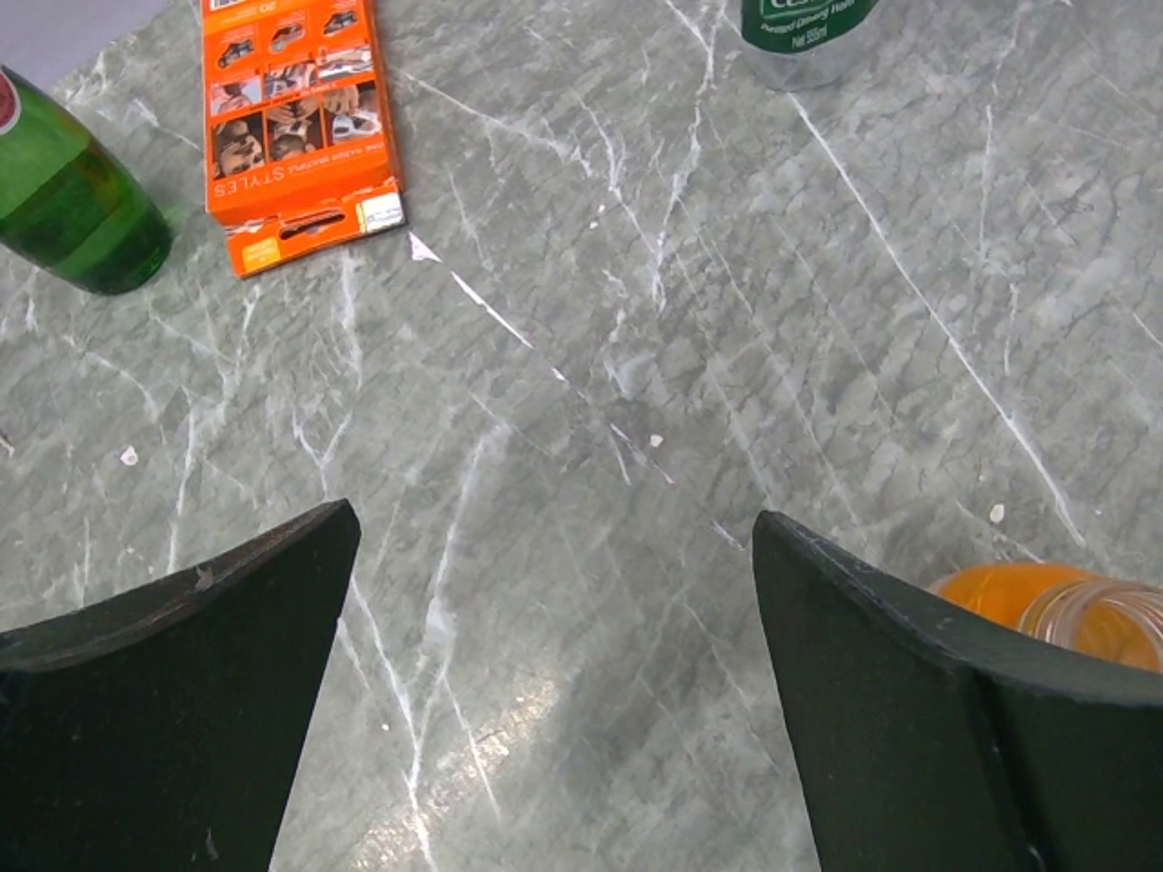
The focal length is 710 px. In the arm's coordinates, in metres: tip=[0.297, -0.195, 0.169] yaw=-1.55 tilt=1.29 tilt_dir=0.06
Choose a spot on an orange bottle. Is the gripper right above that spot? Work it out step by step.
Orange bottle: at (1067, 607)
Where the gripper would land: (613, 632)
Offset right in the image ≈ 0.121 m
Offset up in the image ≈ -0.011 m, after correcting for the viewing angle (in raw pixels, the point is above the landing spot)
Image right, in the arm's axes = (cos(yaw), sin(yaw)) = (cos(-1.55), sin(-1.55)) = (0.021, -1.000)
Image up, in the arm's axes = (-sin(yaw), cos(yaw)) = (1.000, 0.021)
Move = offset right × image right + offset up × image up = 0.121 × (0.021, -1.000) + (-0.011) × (1.000, 0.021) = (-0.008, -0.121) m
Goal = tip + move = (0.297, -0.195) + (-0.008, -0.121) = (0.289, -0.316) m
Distance to move = √((-0.008)² + (-0.121)²) = 0.121 m
Lined up (within 0.02 m)? 0.121 ≥ 0.02, so no
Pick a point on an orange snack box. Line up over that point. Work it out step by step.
Orange snack box: at (300, 144)
Where the gripper would land: (613, 632)
Offset right in the image ≈ -0.162 m
Offset up in the image ≈ 0.245 m
Image right, in the arm's axes = (cos(yaw), sin(yaw)) = (cos(-1.55), sin(-1.55)) = (0.021, -1.000)
Image up, in the arm's axes = (-sin(yaw), cos(yaw)) = (1.000, 0.021)
Move = offset right × image right + offset up × image up = -0.162 × (0.021, -1.000) + 0.245 × (1.000, 0.021) = (0.242, 0.167) m
Goal = tip + move = (0.297, -0.195) + (0.242, 0.167) = (0.539, -0.028) m
Distance to move = √(0.242² + 0.167²) = 0.294 m
Already lined up (within 0.02 m)? 0.294 ≥ 0.02, so no
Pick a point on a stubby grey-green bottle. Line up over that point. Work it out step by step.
Stubby grey-green bottle: at (79, 217)
Where the gripper would land: (613, 632)
Offset right in the image ≈ -0.253 m
Offset up in the image ≈ 0.186 m
Image right, in the arm's axes = (cos(yaw), sin(yaw)) = (cos(-1.55), sin(-1.55)) = (0.021, -1.000)
Image up, in the arm's axes = (-sin(yaw), cos(yaw)) = (1.000, 0.021)
Move = offset right × image right + offset up × image up = -0.253 × (0.021, -1.000) + 0.186 × (1.000, 0.021) = (0.181, 0.257) m
Goal = tip + move = (0.297, -0.195) + (0.181, 0.257) = (0.478, 0.062) m
Distance to move = √(0.181² + 0.257²) = 0.314 m
Already lined up (within 0.02 m)? 0.314 ≥ 0.02, so no
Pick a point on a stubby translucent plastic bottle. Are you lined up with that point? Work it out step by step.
Stubby translucent plastic bottle: at (802, 44)
Where the gripper would land: (613, 632)
Offset right in the image ≈ 0.096 m
Offset up in the image ≈ 0.268 m
Image right, in the arm's axes = (cos(yaw), sin(yaw)) = (cos(-1.55), sin(-1.55)) = (0.021, -1.000)
Image up, in the arm's axes = (-sin(yaw), cos(yaw)) = (1.000, 0.021)
Move = offset right × image right + offset up × image up = 0.096 × (0.021, -1.000) + 0.268 × (1.000, 0.021) = (0.270, -0.090) m
Goal = tip + move = (0.297, -0.195) + (0.270, -0.090) = (0.567, -0.285) m
Distance to move = √(0.270² + (-0.090)²) = 0.285 m
Lined up (within 0.02 m)? 0.285 ≥ 0.02, so no
